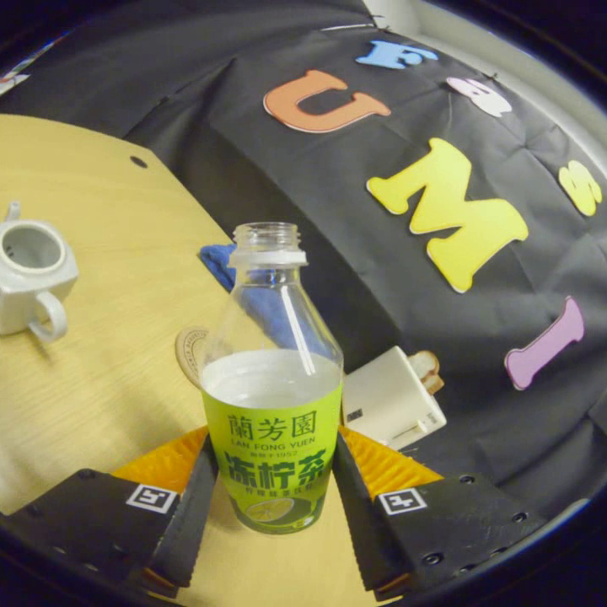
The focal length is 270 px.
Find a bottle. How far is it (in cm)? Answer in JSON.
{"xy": [271, 376], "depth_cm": 9.4}
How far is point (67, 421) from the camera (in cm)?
12.6
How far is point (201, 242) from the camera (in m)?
0.52
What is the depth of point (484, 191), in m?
0.48
